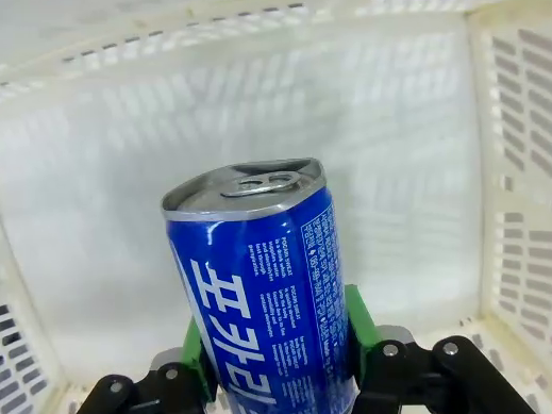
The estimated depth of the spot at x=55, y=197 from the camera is 23.8 cm.
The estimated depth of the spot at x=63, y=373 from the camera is 27.8 cm.
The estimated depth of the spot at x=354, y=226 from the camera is 25.7 cm.
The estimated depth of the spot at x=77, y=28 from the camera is 11.2 cm.
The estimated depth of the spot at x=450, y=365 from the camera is 9.4 cm.
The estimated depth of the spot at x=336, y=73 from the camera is 22.7 cm.
